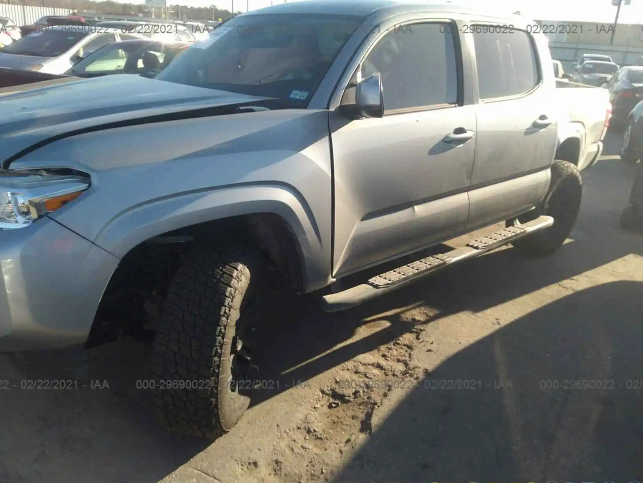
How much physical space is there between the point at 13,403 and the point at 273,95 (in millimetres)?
2032

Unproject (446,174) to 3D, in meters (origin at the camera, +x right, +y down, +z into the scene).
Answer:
(0.75, -0.40, 3.52)

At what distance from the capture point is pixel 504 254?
5500 millimetres

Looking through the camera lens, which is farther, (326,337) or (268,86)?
(326,337)

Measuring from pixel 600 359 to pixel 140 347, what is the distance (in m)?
2.84

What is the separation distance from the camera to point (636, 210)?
6344 mm

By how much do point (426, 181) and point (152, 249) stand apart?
5.30 ft

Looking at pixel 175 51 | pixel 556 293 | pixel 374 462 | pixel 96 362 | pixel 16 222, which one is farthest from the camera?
pixel 175 51

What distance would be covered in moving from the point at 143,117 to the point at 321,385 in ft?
5.61

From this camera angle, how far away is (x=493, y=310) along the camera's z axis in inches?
169

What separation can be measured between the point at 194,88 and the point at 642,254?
467 cm

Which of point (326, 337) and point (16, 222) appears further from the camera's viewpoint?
point (326, 337)

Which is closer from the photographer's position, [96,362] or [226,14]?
[96,362]

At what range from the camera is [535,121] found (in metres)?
4.26

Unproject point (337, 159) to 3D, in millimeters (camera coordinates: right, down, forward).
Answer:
(79, -399, 2859)

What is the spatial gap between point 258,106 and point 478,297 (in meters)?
2.45

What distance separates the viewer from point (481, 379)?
341 cm

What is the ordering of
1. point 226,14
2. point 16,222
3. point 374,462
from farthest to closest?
point 226,14 > point 374,462 > point 16,222

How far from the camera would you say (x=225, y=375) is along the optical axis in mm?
2552

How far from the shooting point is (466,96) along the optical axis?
366 centimetres

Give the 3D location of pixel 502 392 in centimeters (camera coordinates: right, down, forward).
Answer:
(101, 84, 329)

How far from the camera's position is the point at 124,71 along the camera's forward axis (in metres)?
5.78

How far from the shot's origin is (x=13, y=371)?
10.6ft
